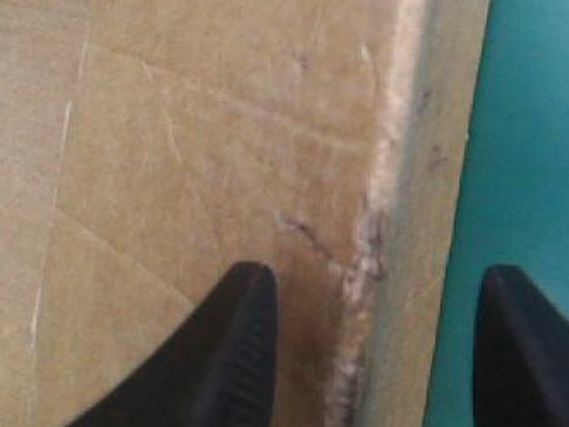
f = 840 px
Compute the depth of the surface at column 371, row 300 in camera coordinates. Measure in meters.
0.119 meters.
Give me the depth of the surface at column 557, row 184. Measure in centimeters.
20.0 centimeters.
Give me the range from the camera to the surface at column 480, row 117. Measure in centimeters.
20.4 centimeters.
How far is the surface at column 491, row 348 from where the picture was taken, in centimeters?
10.8 centimeters.
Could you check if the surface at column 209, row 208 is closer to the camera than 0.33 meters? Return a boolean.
True
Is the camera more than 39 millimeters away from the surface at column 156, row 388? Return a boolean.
True
